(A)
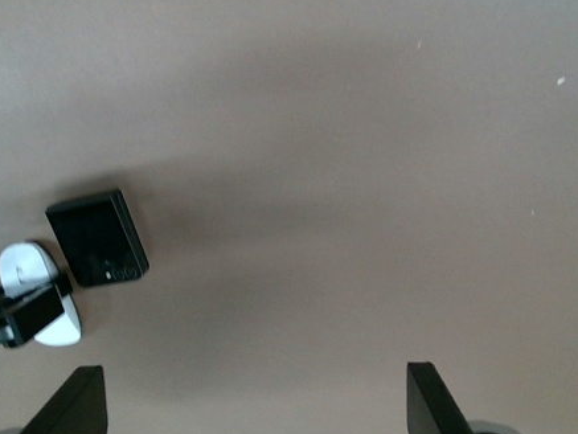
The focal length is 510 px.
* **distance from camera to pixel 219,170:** 16.4 in
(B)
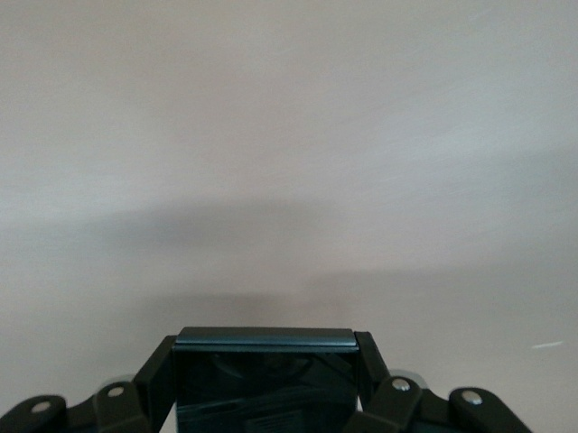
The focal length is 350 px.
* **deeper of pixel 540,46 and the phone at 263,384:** pixel 540,46
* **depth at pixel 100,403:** 4.0 in
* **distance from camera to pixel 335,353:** 5.2 in
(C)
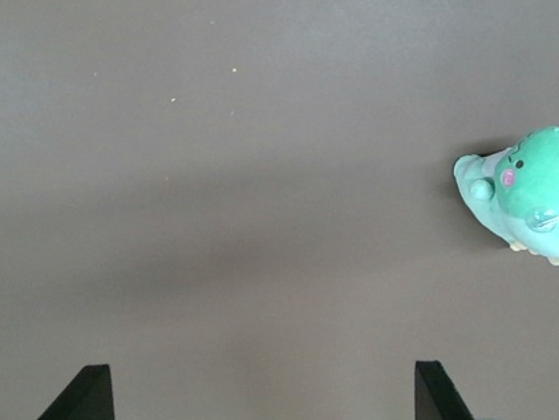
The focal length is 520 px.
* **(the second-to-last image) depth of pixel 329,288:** 9.5 in
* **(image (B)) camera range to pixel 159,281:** 9.7 in
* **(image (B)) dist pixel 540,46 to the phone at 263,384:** 10.4 in
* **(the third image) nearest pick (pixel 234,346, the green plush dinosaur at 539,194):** the green plush dinosaur at 539,194
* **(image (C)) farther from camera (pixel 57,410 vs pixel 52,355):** pixel 52,355
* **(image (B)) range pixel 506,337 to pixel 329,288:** 5.0 in
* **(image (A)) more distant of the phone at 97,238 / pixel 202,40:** the phone at 97,238
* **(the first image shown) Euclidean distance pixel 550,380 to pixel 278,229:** 10.2 in
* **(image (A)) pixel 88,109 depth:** 16.5 in
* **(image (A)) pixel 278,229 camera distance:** 16.8 in
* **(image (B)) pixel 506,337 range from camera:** 9.5 in
